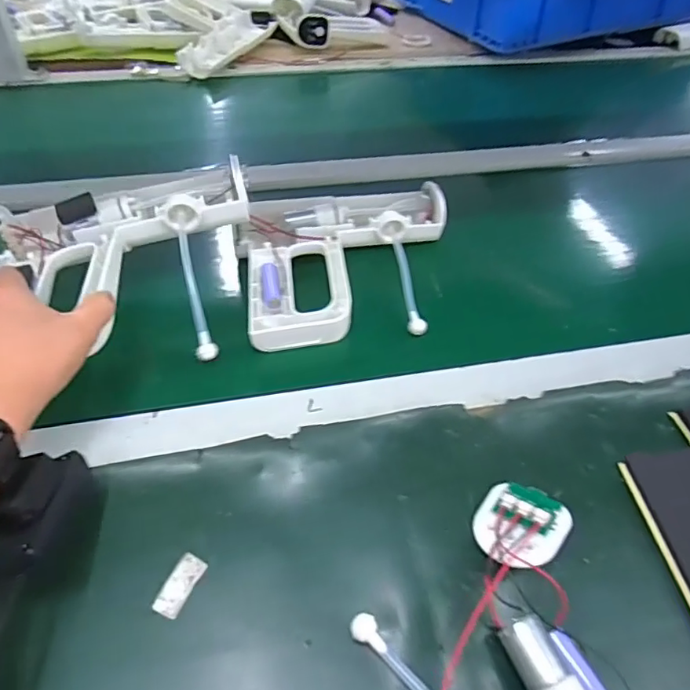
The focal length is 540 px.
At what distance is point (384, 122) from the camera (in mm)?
1089

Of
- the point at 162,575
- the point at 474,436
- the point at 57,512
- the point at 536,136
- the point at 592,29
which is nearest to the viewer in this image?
the point at 57,512

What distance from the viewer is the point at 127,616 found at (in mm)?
304

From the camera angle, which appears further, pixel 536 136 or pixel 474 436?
pixel 536 136

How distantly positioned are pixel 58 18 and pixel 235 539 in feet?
3.428

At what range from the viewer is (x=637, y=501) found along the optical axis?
0.365m

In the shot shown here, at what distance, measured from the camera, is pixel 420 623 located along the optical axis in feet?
1.000

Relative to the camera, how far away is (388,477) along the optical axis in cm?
35.9

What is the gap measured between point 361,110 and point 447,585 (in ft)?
3.088

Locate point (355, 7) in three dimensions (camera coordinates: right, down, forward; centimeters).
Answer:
(2.1, -65.2, 101.3)

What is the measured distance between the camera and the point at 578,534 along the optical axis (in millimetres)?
348

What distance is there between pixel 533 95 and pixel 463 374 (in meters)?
0.911

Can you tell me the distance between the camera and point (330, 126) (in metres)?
1.052

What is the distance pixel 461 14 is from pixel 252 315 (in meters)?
0.827

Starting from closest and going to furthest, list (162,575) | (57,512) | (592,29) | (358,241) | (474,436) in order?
(57,512)
(162,575)
(474,436)
(358,241)
(592,29)

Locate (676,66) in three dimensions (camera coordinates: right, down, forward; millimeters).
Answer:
(627, -528, 994)

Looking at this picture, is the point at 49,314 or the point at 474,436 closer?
the point at 49,314

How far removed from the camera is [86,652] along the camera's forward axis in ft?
0.955

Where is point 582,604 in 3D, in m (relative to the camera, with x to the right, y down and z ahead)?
(0.141, 0.153, 0.321)

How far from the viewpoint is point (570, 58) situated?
0.957m

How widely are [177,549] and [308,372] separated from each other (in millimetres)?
184

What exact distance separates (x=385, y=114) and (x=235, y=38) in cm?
33.5

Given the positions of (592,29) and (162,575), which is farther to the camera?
(592,29)
